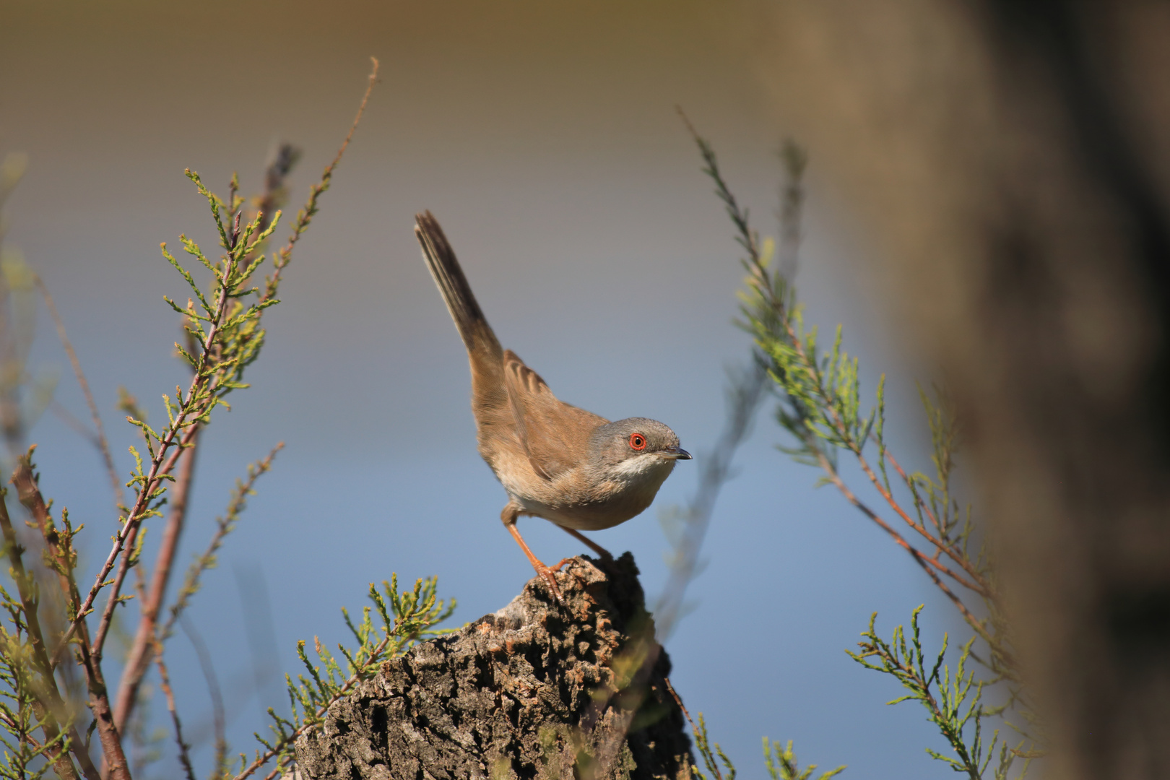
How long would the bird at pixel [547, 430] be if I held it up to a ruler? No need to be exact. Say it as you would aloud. twelve centimetres
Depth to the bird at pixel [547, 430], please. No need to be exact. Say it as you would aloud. twenty-nine centimetres
